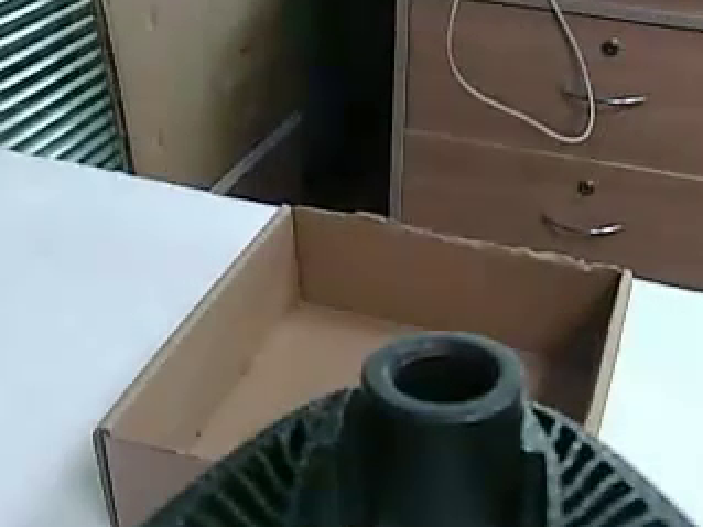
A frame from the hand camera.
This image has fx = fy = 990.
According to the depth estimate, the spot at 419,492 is 12.2 cm from the camera.
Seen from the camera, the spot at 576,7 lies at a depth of 109.2 cm.
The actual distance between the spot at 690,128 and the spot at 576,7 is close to 19.4 cm.
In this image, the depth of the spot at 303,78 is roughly 164.3 cm.
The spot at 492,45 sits 115.5 cm from the camera.
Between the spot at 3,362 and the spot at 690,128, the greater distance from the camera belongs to the spot at 690,128.
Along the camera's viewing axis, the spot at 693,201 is 116.5 cm out.
